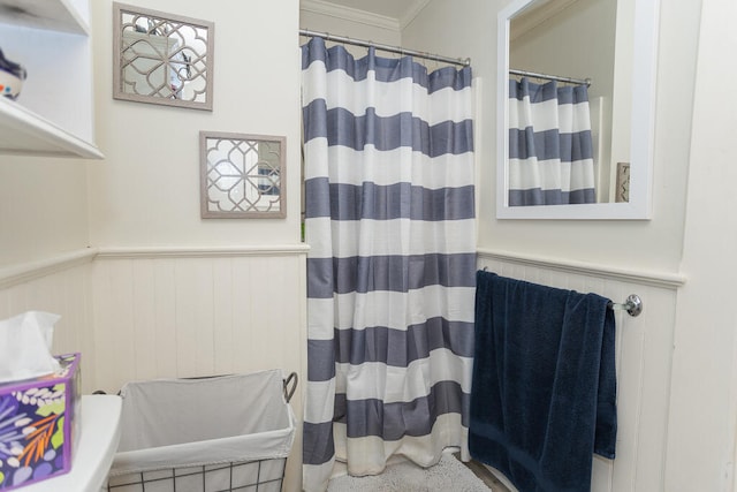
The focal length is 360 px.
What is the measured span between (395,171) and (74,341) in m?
1.27

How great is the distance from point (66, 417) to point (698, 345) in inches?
53.5

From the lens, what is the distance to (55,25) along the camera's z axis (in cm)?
70

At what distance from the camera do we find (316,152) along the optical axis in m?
1.46

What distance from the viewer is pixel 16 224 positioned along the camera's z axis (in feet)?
2.60

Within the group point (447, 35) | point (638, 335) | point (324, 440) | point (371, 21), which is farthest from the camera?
point (371, 21)

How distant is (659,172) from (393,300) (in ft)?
3.37

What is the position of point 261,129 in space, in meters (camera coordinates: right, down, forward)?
(-0.40, -0.43, 1.34)

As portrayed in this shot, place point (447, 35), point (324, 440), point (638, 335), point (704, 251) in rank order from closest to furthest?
point (704, 251)
point (638, 335)
point (324, 440)
point (447, 35)

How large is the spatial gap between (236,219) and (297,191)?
0.25 metres

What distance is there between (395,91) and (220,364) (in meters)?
1.33

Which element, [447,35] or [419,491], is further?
[447,35]

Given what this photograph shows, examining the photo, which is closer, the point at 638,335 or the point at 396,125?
the point at 638,335

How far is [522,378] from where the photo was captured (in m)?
1.40

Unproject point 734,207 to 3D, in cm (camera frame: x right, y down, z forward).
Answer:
(87, -9, 86)

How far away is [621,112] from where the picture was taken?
1122 millimetres

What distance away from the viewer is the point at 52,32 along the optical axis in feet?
2.36

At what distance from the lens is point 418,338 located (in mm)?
1669

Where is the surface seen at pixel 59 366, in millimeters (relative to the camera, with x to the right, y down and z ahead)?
(-497, 194, 582)

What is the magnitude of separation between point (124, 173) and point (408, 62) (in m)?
1.20

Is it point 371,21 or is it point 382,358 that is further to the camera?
point 371,21

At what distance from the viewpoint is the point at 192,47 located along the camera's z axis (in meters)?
1.24

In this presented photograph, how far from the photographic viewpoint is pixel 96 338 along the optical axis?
1215 mm
